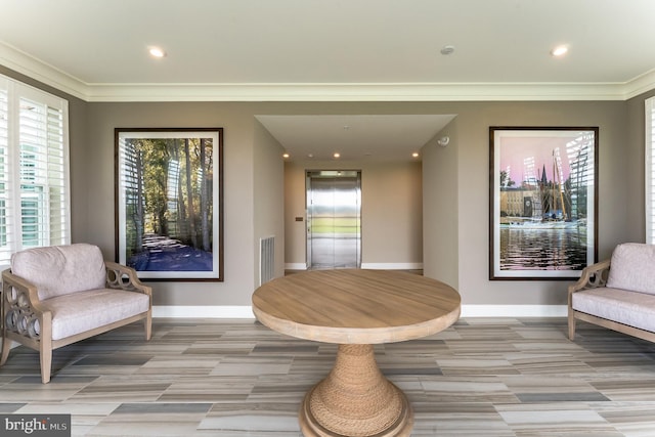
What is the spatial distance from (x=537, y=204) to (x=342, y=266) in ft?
12.3

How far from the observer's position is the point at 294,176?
240 inches

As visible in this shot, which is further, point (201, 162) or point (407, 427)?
point (201, 162)

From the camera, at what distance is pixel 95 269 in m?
2.64

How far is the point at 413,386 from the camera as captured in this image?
6.27 ft

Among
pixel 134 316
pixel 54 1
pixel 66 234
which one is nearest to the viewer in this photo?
pixel 54 1

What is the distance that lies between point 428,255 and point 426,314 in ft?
10.4

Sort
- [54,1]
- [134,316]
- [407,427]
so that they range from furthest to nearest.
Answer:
[134,316] → [54,1] → [407,427]

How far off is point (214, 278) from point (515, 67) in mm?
3659

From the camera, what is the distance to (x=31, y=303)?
1.97 metres

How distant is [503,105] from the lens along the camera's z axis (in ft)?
10.2

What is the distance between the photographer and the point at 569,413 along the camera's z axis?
1.67 meters

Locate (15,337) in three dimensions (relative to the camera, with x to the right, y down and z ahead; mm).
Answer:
(-2266, 863, 2084)

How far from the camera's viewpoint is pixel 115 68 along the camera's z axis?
2.70 meters

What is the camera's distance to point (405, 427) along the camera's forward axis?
4.94 ft

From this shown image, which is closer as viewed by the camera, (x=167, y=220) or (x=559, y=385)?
(x=559, y=385)

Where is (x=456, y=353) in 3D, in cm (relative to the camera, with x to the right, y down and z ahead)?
(107, 112, 237)

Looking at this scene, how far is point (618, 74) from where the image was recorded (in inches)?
110

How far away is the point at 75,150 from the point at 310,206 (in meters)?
3.89

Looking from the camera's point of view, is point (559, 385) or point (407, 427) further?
point (559, 385)

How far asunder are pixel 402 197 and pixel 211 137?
4.09 metres

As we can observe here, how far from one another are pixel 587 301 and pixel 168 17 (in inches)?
156

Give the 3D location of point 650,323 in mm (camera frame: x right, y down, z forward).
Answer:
(2315, 756, 2055)
